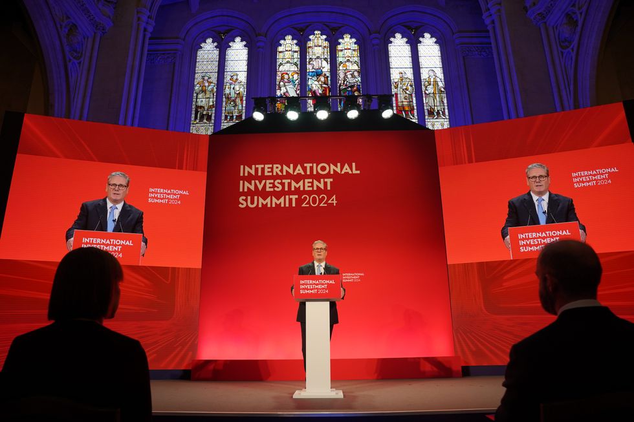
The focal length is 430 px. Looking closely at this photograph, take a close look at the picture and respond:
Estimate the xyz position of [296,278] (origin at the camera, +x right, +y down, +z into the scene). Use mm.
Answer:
(-200, 662, 4258)

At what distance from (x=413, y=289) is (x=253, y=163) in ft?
9.93

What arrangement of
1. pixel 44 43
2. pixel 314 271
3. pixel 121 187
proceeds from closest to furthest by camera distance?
pixel 314 271
pixel 121 187
pixel 44 43

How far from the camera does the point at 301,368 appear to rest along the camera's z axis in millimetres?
5773

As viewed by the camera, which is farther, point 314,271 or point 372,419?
point 314,271

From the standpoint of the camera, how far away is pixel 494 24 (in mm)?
10188

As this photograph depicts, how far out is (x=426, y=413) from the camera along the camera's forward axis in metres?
3.10

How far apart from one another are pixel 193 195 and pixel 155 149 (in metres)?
0.88

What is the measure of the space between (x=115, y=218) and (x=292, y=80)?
21.9 feet

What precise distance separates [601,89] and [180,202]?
8.76 m

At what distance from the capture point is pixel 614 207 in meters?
5.70

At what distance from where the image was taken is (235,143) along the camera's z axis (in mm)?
6746

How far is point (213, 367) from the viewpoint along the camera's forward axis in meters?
5.75

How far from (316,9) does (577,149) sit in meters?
8.09

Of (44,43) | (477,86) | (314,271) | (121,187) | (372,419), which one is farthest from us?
(477,86)

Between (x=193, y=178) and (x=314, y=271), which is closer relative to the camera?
(x=314, y=271)

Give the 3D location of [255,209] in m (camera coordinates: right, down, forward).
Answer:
(-0.93, -0.03, 6.50)

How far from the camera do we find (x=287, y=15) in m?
11.8

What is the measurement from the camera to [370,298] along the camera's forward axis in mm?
6121

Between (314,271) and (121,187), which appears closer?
(314,271)

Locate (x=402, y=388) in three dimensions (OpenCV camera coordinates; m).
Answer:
(0.92, 1.92, 4.68)

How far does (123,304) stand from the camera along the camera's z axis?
567cm

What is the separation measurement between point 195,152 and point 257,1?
7.19 meters
